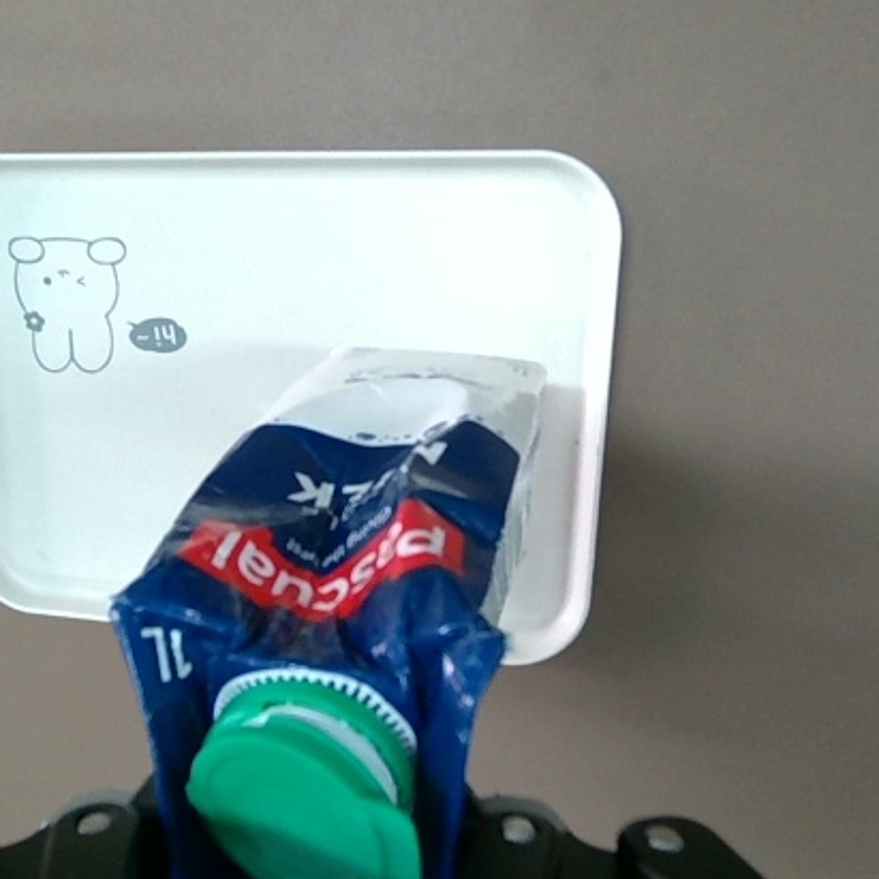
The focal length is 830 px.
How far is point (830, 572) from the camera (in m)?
0.35
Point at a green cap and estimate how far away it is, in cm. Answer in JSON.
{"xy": [304, 775], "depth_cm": 11.0}
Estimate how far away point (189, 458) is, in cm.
39.8
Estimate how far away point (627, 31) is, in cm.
32.2
